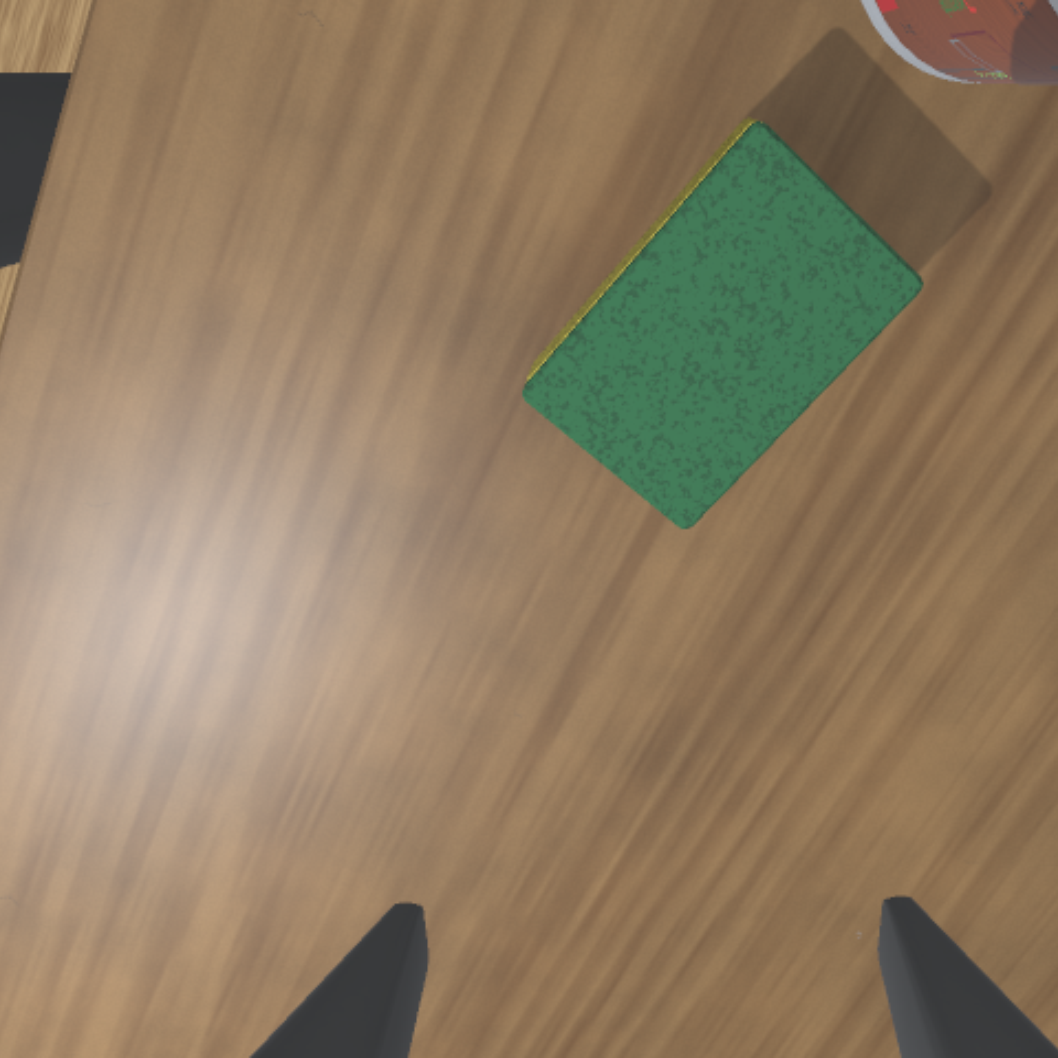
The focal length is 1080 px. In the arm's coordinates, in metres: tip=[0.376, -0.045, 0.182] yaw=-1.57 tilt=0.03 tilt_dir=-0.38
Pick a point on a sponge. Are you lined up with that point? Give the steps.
Sponge: at (719, 327)
Spot straight below the gripper: (644, 490)
Error right in the image ≈ 0.019 m
Error up in the image ≈ 0.054 m
Image right, in the arm's axes = (cos(yaw), sin(yaw)) = (cos(-1.57), sin(-1.57)) = (0.001, -1.000)
Image up, in the arm's axes = (-sin(yaw), cos(yaw)) = (1.000, 0.001)
Move = error right · image right + error up · image up = 0.019 · (0.001, -1.000) + 0.054 · (1.000, 0.001) = (0.054, -0.019) m
Target = tip + move = (0.376, -0.045) + (0.054, -0.019) = (0.430, -0.064) m
Length of the move = √(0.054² + (-0.019)²) = 0.057 m
Lined up (within 0.02 m)? 0.057 ≥ 0.02, so no
